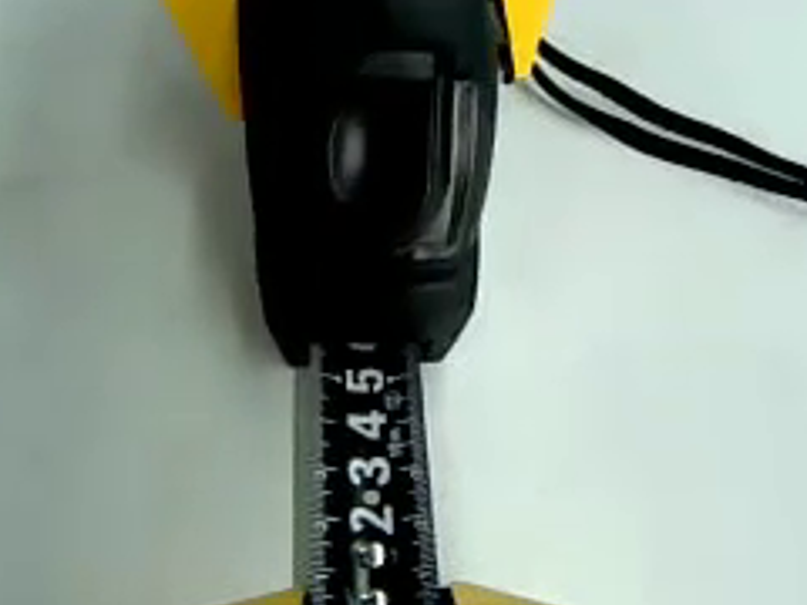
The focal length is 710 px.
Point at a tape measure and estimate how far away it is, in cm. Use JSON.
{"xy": [368, 579], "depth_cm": 11.9}
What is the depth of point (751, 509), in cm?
13.7
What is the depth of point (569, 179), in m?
0.188
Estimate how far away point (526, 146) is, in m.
0.194
